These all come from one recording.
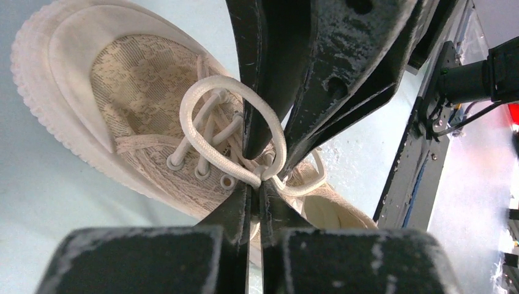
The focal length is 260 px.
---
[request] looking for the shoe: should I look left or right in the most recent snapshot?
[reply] left
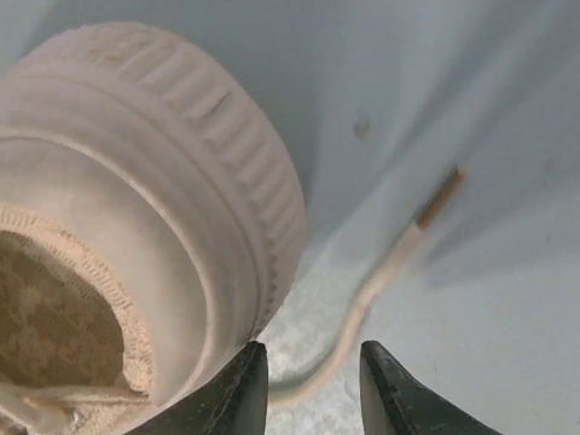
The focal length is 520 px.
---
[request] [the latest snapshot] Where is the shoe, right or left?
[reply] left
